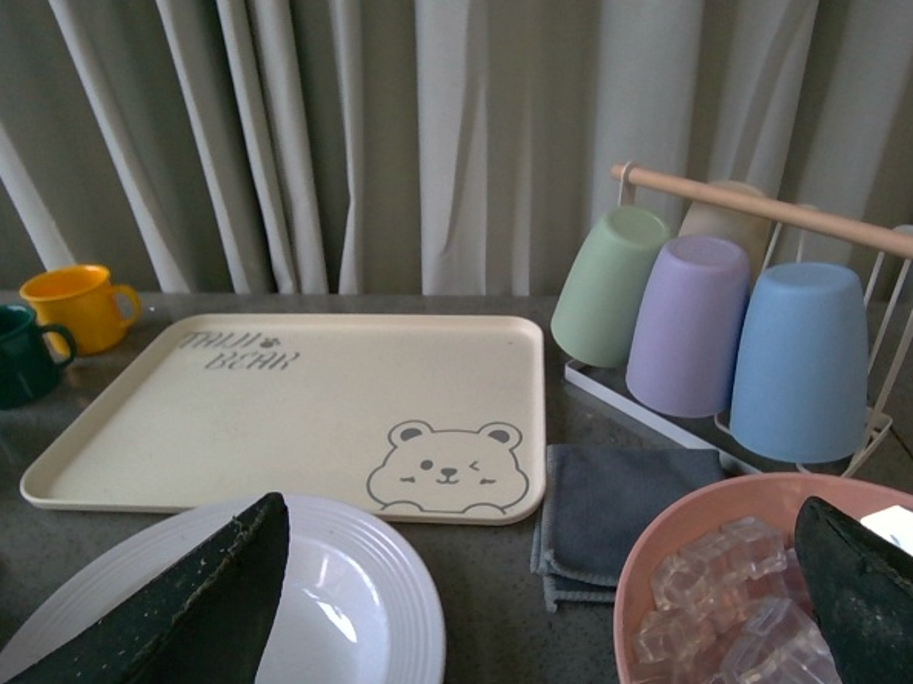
Should someone behind the camera, looking the same way, grab the cup rack @ (903, 242) with their left or right hand to avoid reaching across their body?
(A) right (B) left
A

Suppose the lens faces south horizontally: is the cup rack @ (903, 242) more to the west or east of the image centre?
(A) east (B) west
B

If the right half of the photo were blacked out, could you still see the part of the grey cloth @ (606, 492)?
(A) yes (B) no
B

